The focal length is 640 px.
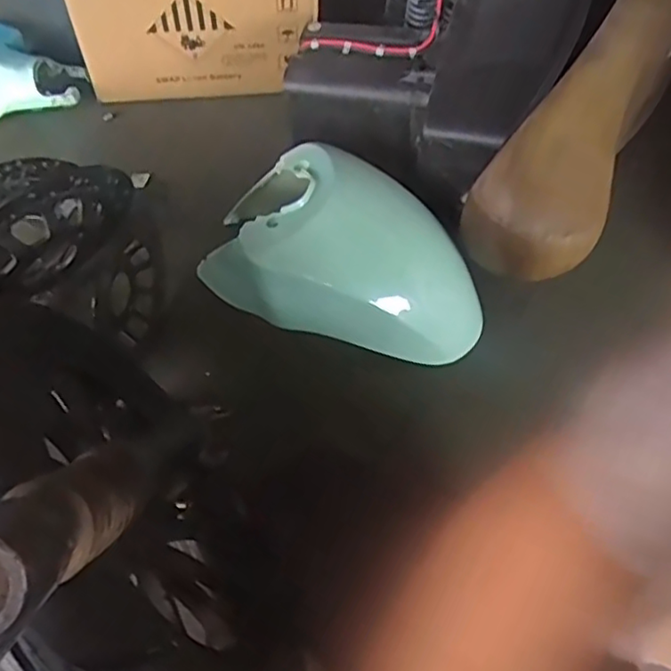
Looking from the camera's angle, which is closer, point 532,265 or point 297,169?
point 297,169

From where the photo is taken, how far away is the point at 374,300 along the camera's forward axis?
2.941 feet

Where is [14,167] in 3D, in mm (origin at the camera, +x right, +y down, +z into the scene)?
(-377, -197, 756)

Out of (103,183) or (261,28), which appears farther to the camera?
(261,28)

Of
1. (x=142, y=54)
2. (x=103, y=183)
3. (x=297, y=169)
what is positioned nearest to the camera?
(x=103, y=183)

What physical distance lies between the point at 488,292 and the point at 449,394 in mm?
179

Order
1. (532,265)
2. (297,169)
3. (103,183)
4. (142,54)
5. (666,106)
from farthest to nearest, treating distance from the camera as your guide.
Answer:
(142,54) > (532,265) > (297,169) > (666,106) > (103,183)

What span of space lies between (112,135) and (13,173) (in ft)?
1.17

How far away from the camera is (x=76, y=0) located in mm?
928

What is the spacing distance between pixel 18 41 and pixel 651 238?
106.1 cm

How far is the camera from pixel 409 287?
887 millimetres

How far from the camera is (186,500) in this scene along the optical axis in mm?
692

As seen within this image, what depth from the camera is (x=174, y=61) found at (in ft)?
3.33

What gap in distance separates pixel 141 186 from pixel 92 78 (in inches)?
7.44

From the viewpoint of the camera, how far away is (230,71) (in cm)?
102.3

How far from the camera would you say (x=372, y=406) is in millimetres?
875

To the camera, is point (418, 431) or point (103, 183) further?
point (418, 431)

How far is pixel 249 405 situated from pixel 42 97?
1.991 feet

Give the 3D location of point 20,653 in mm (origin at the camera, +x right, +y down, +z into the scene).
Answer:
(-172, 174, 352)

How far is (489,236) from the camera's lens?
0.89m

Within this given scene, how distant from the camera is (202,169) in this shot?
1.13m

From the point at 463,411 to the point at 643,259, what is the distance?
12.37 inches

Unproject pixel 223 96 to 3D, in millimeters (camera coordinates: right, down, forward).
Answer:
(-181, -387, 1040)
